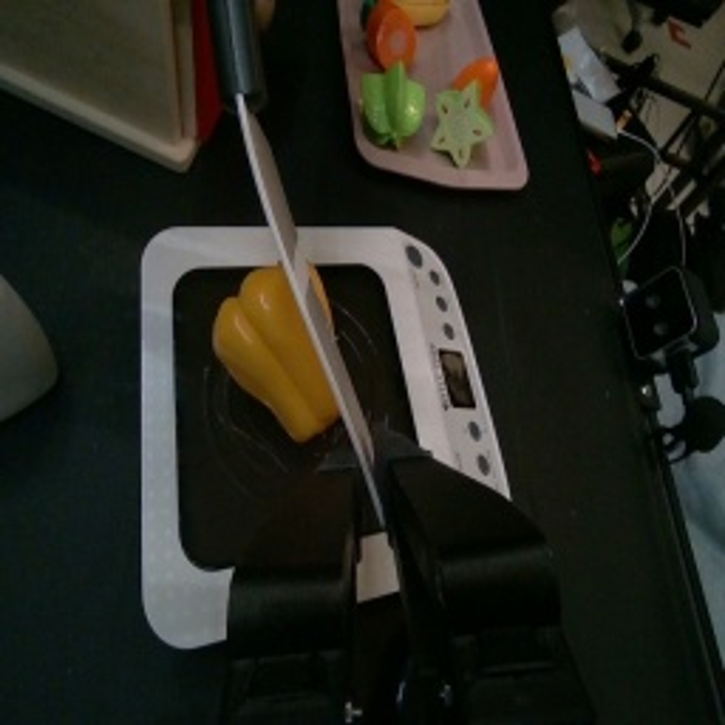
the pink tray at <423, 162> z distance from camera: 32.6 centimeters
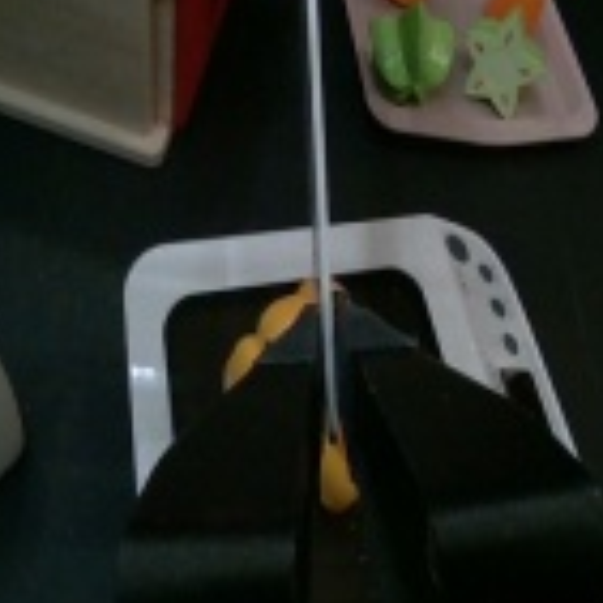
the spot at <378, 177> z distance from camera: 34.5 centimeters
